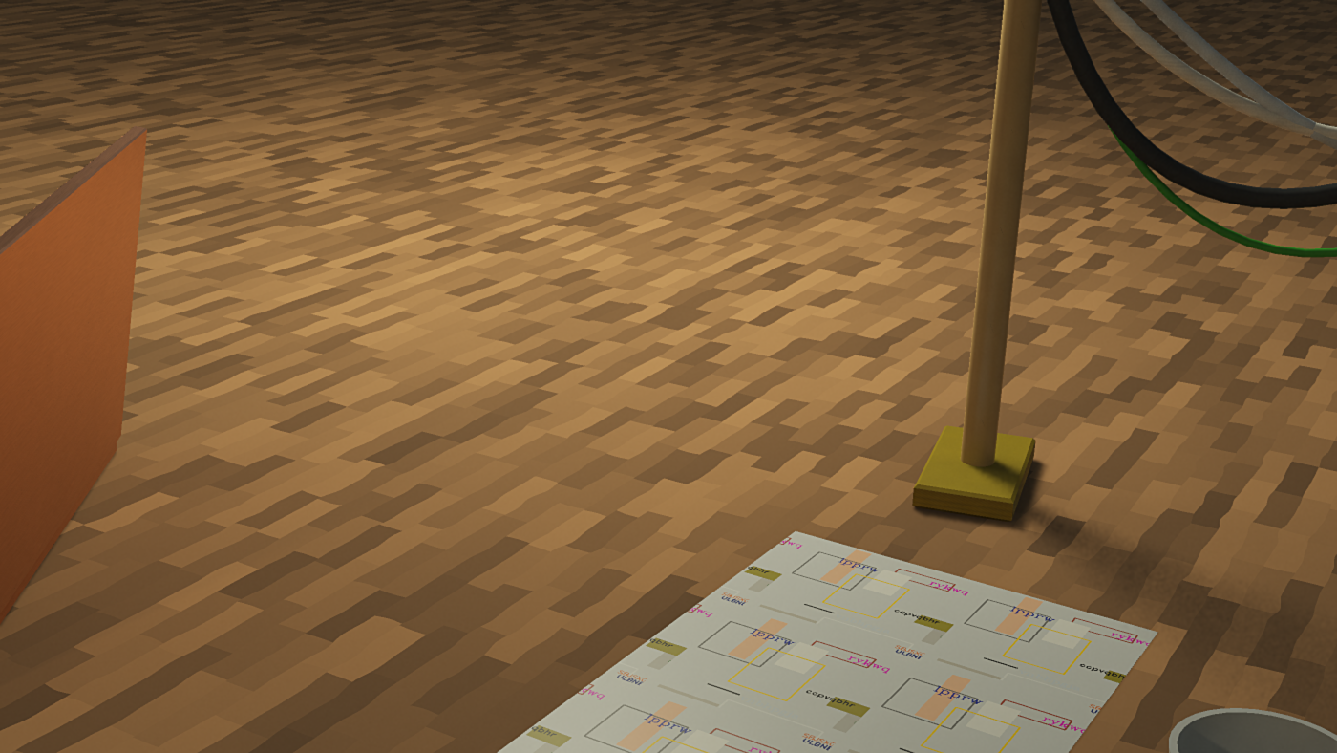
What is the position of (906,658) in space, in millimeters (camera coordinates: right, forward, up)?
(117, 840, -139)

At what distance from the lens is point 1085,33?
2.923 metres

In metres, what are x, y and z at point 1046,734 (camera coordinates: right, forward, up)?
(0.172, 0.778, -0.163)

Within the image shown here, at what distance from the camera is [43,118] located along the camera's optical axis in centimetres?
199.3

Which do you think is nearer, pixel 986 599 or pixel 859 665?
pixel 859 665

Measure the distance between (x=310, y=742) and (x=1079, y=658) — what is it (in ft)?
1.228

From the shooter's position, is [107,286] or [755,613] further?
[107,286]

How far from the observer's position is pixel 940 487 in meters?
1.005

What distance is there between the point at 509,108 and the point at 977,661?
142.6 cm

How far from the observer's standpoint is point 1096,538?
0.981m

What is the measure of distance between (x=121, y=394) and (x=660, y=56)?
1619 mm

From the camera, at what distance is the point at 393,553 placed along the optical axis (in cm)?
93.3

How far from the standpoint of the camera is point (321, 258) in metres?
1.475

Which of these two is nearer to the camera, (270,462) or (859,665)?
(859,665)

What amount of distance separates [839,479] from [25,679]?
0.486 meters

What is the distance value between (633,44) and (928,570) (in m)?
1.843

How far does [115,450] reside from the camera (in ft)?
3.442

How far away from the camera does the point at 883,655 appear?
2.765 ft

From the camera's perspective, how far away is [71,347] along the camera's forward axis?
0.896m

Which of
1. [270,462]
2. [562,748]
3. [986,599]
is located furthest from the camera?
[270,462]

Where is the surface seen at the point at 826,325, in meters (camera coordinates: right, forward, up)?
(0.124, 1.342, 0.040)

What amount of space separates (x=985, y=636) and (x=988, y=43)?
2.067m

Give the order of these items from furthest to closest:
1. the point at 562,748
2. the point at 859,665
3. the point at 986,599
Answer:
the point at 986,599
the point at 859,665
the point at 562,748
